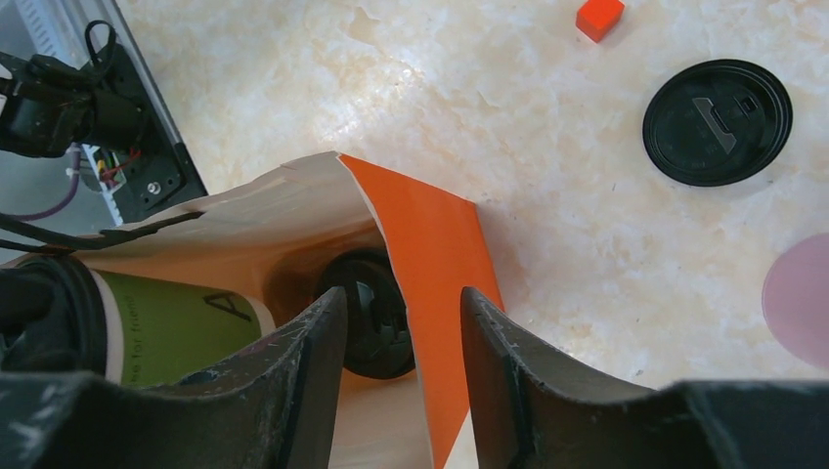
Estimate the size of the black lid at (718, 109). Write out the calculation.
Real size ≈ 9.2 cm
Edge pixels: (718, 60), (718, 185)
Apparent size = 185 - 60 = 125 px
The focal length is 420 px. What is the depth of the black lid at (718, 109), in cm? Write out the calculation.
Depth = focal length × real size / apparent size = 420 × 9.2 / 125 = 30.9 cm
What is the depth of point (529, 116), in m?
0.372
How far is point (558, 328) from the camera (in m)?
0.371
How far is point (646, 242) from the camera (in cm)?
34.9
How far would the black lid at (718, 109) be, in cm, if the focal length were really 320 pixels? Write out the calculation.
Depth = focal length × real size / apparent size = 320 × 9.2 / 125 = 23.6 cm
